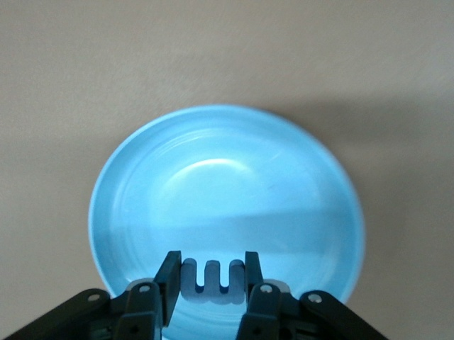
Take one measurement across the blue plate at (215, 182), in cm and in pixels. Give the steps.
Physical size ≈ 18.6 cm
Edges: (91, 198), (358, 205)
Size in pixels = √((358 - 91)² + (205 - 198)²) = 267 px
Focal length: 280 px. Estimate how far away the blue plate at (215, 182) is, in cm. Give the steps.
Depth = focal length · physical size / size in pixels = 280 · 18.6 / 267 = 19.5 cm
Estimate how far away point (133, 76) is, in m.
0.20
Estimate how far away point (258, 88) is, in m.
0.19
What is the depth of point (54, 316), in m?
0.10
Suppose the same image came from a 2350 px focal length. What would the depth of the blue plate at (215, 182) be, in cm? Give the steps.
Depth = focal length · physical size / size in pixels = 2350 · 18.6 / 267 = 163.7 cm
